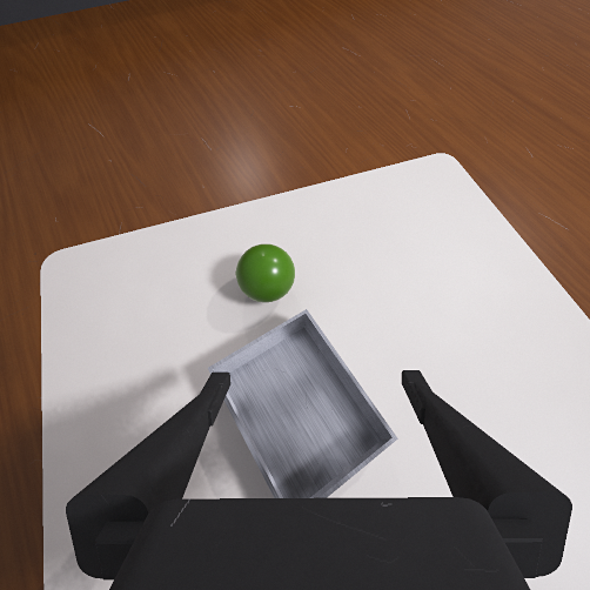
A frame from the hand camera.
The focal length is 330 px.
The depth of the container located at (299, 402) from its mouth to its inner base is 25 mm.
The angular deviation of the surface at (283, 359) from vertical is 90°.
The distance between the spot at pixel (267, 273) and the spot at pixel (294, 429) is 94 mm.
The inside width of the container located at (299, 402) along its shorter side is 62 mm.
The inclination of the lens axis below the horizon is 65°.
